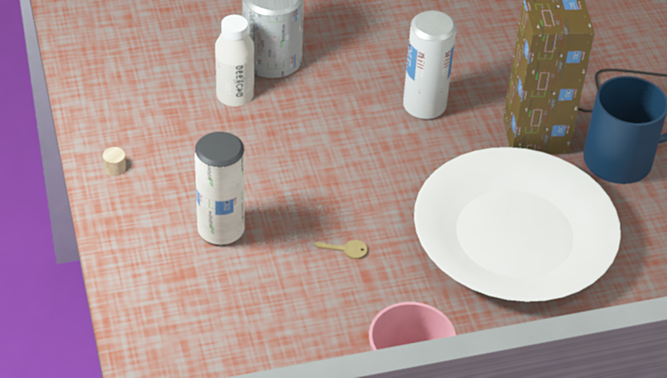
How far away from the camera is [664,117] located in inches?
69.88

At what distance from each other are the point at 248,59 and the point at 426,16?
0.219m

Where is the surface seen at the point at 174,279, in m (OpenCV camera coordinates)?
(-0.175, 0.099, 1.702)

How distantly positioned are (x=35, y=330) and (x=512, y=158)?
972mm

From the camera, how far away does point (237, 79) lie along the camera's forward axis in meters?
1.862

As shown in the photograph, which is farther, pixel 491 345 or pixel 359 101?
pixel 359 101

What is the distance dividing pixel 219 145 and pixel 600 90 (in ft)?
1.511

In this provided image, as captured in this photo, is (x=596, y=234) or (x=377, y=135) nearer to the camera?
(x=596, y=234)

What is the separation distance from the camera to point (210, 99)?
189.9 cm

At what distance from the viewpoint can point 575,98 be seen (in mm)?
1792

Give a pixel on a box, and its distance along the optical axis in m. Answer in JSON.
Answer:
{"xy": [547, 75], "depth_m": 1.761}

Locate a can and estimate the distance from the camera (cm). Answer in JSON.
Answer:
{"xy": [220, 187], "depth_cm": 166.6}

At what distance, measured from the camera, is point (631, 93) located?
1.830 m

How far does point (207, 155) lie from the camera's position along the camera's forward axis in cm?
164.7

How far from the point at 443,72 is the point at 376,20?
20.9 cm

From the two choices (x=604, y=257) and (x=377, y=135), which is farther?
(x=377, y=135)

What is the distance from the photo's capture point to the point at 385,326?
1.587 m

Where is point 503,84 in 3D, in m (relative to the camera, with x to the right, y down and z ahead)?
(0.212, -0.131, 1.939)

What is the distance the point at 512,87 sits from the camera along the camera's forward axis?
1833mm
